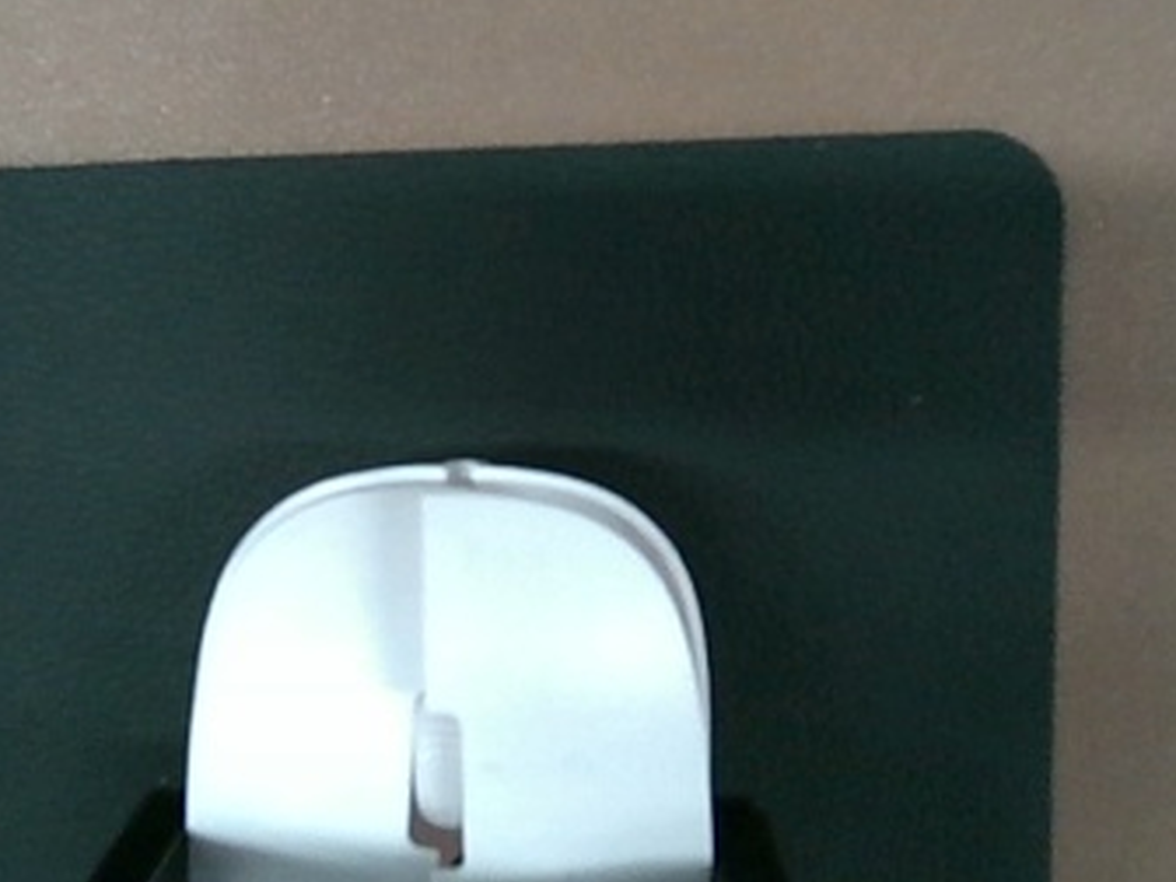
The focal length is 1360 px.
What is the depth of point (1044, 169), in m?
0.17
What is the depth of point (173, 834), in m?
0.15
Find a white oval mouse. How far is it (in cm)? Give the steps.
Position in the image: (449, 712)
Edge pixels: (194, 841), (708, 841)
Span in pixels = 708 - 194 = 514 px
Actual span ≈ 5.3 cm
Depth = focal length * actual span / span in pixels = 1360 * 5.3 / 514 = 14.0 cm
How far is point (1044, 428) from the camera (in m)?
0.17
